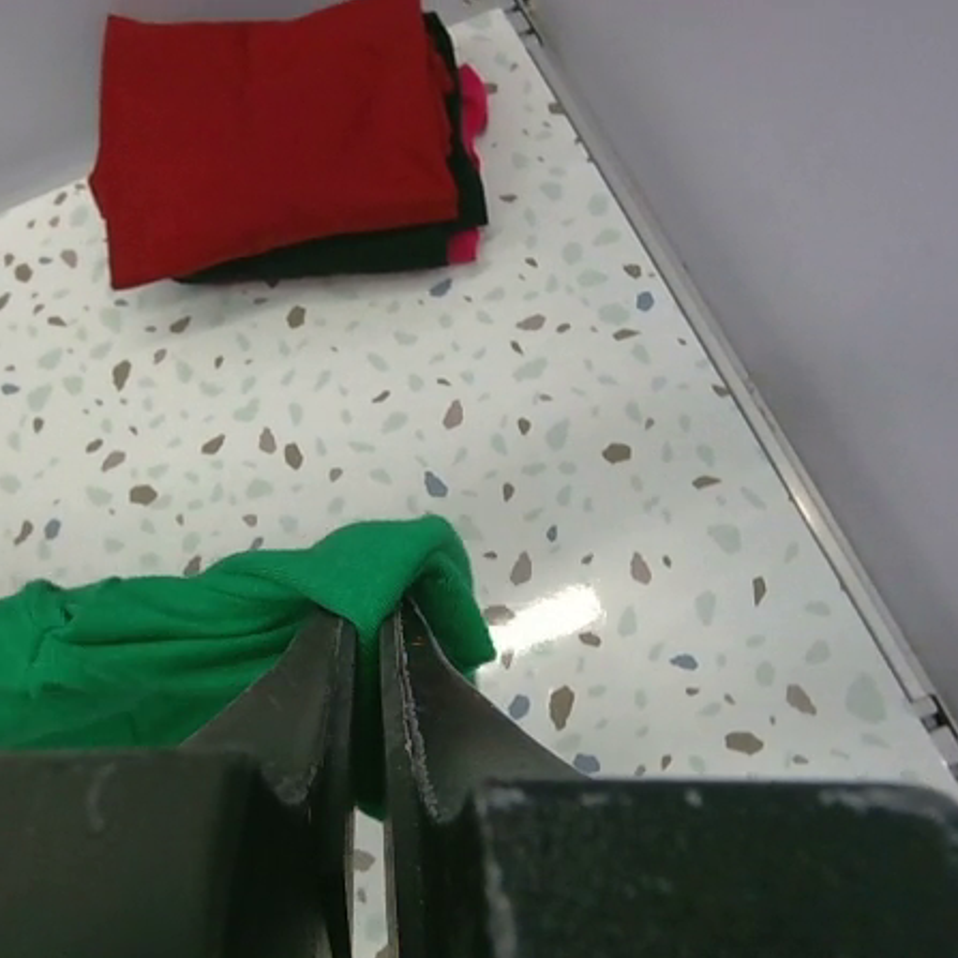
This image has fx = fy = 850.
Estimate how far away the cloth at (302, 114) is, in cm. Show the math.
True size ≈ 24.3 cm
Edges: (97, 157), (437, 86)
Apparent size = sqrt((437 - 97)^2 + (157 - 86)^2) = 347 px
Depth = focal length * true size / apparent size = 850 * 24.3 / 347 = 59.5 cm
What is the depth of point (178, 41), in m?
0.618
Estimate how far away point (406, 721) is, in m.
0.088
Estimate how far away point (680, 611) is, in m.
0.525
